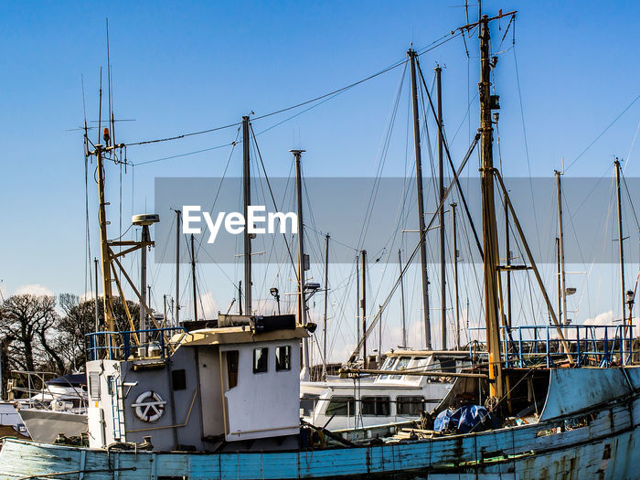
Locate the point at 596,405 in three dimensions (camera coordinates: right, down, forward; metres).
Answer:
(7.12, 4.26, 25.15)

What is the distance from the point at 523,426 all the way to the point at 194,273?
70.8ft

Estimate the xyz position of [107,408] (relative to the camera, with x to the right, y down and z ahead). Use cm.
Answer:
(-526, 417, 2432)

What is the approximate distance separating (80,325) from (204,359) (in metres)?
48.7

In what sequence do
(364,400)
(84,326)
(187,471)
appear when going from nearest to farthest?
(187,471) < (364,400) < (84,326)

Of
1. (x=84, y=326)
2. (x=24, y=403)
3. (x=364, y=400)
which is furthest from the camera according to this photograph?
(x=84, y=326)

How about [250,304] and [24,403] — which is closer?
[250,304]

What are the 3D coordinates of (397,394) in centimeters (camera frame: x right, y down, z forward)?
(257, 513, 3249)

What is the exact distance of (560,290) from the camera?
46723 mm

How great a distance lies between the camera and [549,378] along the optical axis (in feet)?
87.9

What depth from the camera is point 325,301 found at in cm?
5295

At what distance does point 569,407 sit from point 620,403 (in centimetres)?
159

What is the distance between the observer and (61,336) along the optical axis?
71170 mm

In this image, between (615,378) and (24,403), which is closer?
(615,378)

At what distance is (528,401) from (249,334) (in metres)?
8.81

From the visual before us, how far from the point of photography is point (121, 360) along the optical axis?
938 inches

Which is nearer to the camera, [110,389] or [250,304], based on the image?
[110,389]

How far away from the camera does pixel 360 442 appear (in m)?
25.7

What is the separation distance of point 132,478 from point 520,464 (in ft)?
31.2

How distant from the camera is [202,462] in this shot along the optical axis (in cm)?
2317

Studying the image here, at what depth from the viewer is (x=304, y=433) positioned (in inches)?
1003

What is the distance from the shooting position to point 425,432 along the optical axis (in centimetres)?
2555

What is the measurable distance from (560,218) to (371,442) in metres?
27.8
